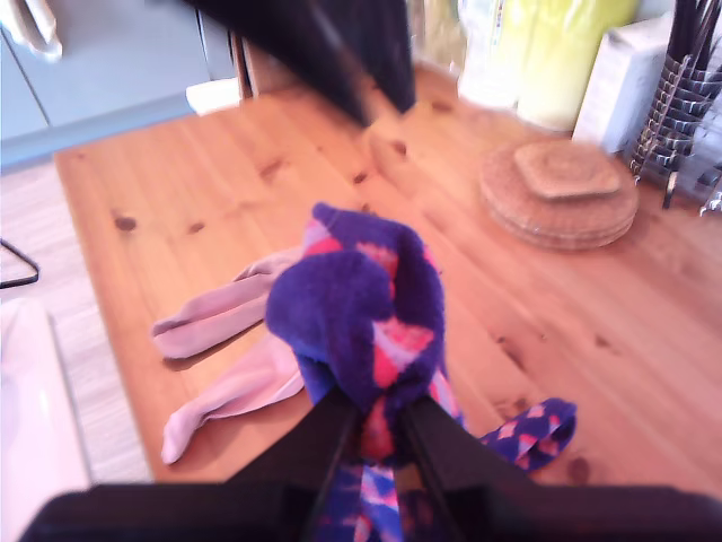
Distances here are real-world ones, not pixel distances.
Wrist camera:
Distance from pixel (165, 489) to pixel (196, 172)? Roughly is fine. Don't use digits.
twenty-seven inches
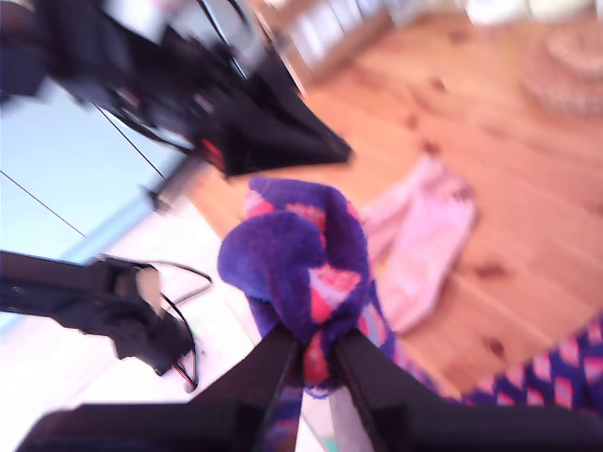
Distance from pixel (344, 170) to pixel (508, 228)? Roughly is fine. Don't use digits.
ten inches
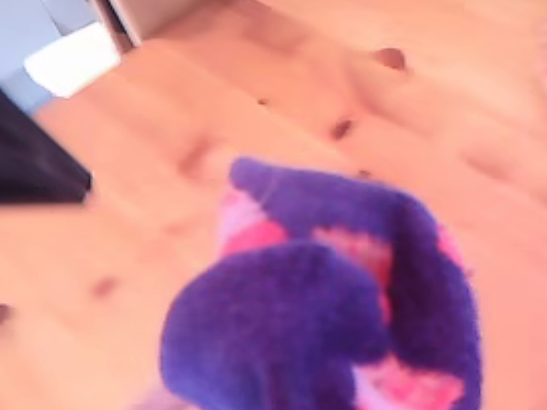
Distance from pixel (447, 13) to pixel (37, 262)? Roughly is fine. Don't use digits.
sixteen inches
